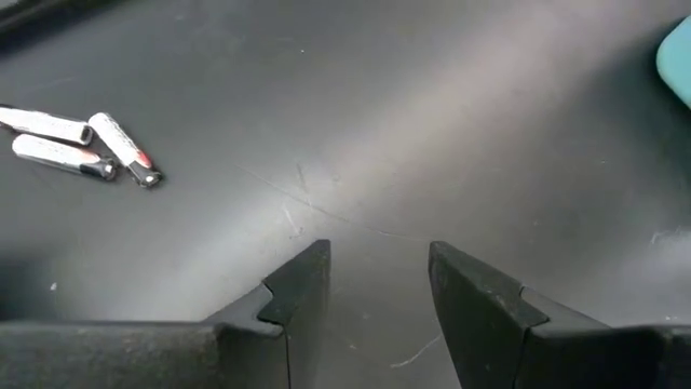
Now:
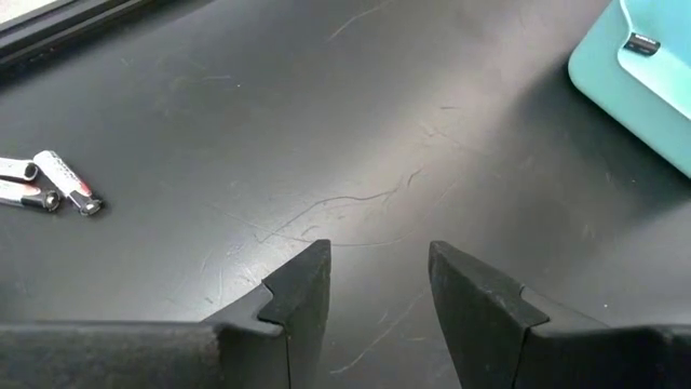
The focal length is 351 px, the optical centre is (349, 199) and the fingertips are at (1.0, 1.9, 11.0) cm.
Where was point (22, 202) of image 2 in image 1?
[80, 169]
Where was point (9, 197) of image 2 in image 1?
[65, 162]
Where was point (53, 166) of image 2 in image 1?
[111, 132]
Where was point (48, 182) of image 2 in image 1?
[103, 146]
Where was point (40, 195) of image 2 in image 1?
[99, 162]
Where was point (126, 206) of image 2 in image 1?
[181, 177]
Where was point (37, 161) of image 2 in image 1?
[93, 124]
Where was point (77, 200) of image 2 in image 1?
[136, 171]
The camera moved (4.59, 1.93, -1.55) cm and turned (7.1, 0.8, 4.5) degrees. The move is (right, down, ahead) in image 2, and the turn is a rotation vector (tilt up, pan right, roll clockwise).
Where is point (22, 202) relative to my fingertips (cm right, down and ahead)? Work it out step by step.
Match in image 1: (80, 169)
Lens distortion: small
Without the rotation = (80, 169) rotated by (-7.1, -0.8, -4.5) degrees = (72, 234)
Shift in x = 72 - 22 = 50 px
Pixels from centre = 72 - 349 = -277 px
Depth = (focal length * move right - pixels from centre * move ahead) / shift = (351 * 4.59 - (-277) * (-1.55)) / 50 = (1611.09 - 429.35) / 50 = 1181.74 / 50 = 23.6 cm
Right of the camera ~ -22.3 cm
Down from the camera ~ 0.2 cm
Offset = (right, down, depth) - fingertips = (-22.3, 0.2, 23.6) - (1.0, 1.9, 11.0) = (-23.3, -1.7, 12.6) cm
Between the fingers? no
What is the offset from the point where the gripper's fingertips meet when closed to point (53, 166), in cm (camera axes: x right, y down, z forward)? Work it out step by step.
Match in image 1: (111, 132)
Lens distortion: small
Without the rotation = (111, 132) rotated by (-7.1, -0.8, -4.5) degrees = (104, 195)
Shift in x = 104 - 53 = 51 px
Pixels from centre = 104 - 349 = -245 px
Depth = (focal length * move right - pixels from centre * move ahead) / shift = (351 * 4.59 - (-245) * (-1.55)) / 51 = (1611.09 - 379.75) / 51 = 1231.34 / 51 = 24.1 cm
Right of the camera ~ -20.6 cm
Down from the camera ~ -2.3 cm
Offset = (right, down, depth) - fingertips = (-20.6, -2.3, 24.1) - (1.0, 1.9, 11.0) = (-21.6, -4.2, 13.1) cm
Between the fingers? no
